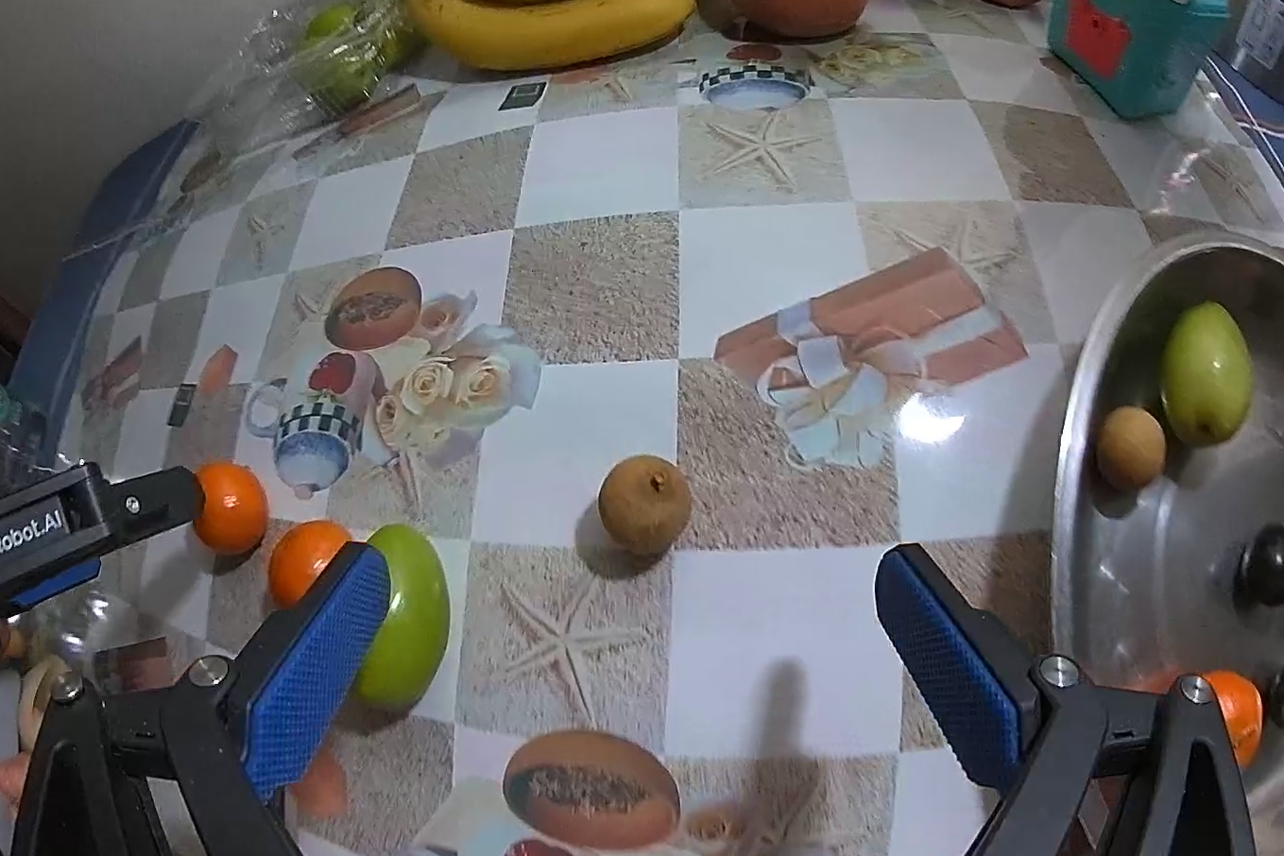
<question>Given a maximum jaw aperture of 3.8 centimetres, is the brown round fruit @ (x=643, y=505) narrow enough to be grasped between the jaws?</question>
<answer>Yes.</answer>
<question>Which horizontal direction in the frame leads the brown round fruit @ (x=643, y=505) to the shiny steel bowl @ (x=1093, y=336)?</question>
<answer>Right.</answer>
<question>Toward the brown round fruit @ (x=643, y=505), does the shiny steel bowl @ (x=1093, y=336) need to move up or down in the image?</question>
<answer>Down.</answer>
